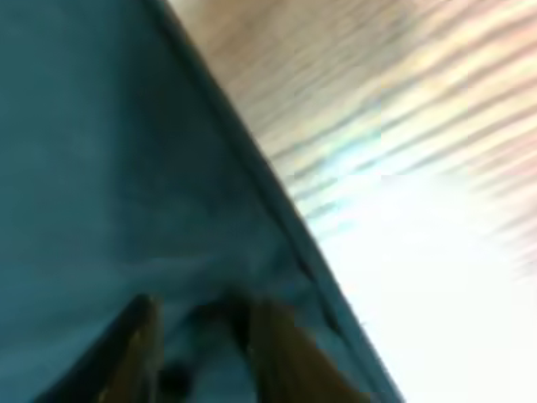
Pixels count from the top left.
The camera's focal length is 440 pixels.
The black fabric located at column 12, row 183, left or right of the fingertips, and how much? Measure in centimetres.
Roughly 7.0 centimetres left.
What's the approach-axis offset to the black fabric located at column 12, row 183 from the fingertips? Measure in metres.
Still 0.070 metres.
